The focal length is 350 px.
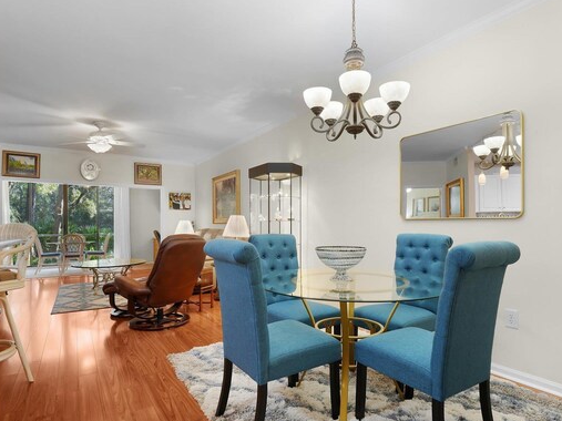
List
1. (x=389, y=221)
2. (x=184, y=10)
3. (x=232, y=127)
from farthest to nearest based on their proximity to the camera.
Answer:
1. (x=232, y=127)
2. (x=389, y=221)
3. (x=184, y=10)

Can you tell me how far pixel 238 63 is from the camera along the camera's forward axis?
131 inches

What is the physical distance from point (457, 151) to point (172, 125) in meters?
4.10

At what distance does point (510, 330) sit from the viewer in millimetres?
2394

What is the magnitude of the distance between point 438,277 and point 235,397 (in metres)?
1.57

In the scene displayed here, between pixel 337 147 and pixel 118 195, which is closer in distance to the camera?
pixel 337 147

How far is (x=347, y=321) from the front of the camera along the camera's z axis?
2.03 meters

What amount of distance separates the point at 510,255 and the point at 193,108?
405cm

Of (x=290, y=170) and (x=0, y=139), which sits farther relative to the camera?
(x=0, y=139)

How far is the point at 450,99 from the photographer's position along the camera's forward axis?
9.22ft

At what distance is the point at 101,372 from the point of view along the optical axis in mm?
2492

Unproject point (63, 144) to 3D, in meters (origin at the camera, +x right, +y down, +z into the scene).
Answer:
(-3.94, -1.18, 6.46)

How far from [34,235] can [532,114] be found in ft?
12.9

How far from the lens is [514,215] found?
2.37m

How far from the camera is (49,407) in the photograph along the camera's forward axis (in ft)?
6.63

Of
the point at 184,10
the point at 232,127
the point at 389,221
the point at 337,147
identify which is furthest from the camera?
the point at 232,127

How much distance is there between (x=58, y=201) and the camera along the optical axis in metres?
7.74

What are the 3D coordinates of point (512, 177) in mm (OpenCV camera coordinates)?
(1618, -225, 2392)

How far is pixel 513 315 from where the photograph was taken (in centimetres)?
237

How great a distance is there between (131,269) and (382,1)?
6826mm

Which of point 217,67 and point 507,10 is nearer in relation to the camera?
point 507,10

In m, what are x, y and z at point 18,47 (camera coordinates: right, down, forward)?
(-2.21, -1.37, 3.04)

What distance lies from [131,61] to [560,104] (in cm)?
343
